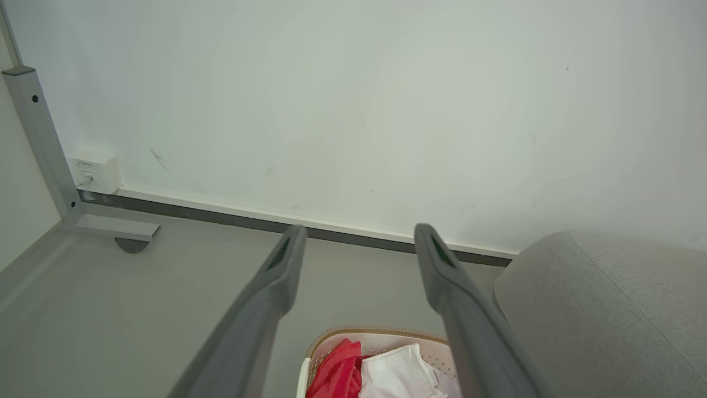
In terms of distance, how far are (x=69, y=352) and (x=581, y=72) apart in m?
1.14

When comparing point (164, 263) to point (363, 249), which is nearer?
point (164, 263)

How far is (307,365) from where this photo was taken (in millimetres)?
375

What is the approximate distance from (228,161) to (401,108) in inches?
17.13

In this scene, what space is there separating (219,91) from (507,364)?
66.6 cm

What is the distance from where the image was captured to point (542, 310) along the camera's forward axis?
518 mm

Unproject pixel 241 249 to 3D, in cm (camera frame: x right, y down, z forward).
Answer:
(-29.8, 10.3, 70.8)

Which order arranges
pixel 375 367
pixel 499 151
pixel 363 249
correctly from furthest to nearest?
pixel 363 249 → pixel 499 151 → pixel 375 367

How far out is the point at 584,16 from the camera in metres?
0.51

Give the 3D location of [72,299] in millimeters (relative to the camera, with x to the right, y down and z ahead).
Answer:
(-555, 175, 501)

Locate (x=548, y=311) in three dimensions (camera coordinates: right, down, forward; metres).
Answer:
(0.370, 0.193, 0.505)

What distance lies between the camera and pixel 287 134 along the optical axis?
62.8 cm

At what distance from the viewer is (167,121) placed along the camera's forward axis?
597mm

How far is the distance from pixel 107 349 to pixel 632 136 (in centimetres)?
125.2

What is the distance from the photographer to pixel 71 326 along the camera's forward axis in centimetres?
46.3

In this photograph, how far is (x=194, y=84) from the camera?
555 millimetres

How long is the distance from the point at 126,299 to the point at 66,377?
6.10 inches

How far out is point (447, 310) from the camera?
0.252ft

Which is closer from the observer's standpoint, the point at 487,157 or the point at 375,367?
the point at 375,367

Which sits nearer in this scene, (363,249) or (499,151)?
(499,151)

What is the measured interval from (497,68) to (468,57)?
7.1 cm

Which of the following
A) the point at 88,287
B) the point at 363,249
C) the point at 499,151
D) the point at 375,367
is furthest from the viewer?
the point at 363,249

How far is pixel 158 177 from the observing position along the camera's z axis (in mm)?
674
